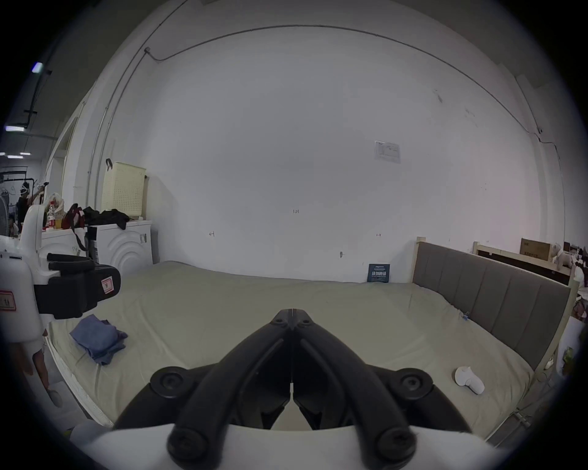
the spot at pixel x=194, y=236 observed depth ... 126.2 centimetres.
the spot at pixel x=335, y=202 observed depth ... 116.9 centimetres.
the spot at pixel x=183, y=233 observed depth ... 126.7 centimetres.
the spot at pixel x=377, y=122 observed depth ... 108.1 centimetres.
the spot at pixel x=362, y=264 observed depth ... 119.3 centimetres.
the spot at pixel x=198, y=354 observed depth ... 39.2 centimetres.
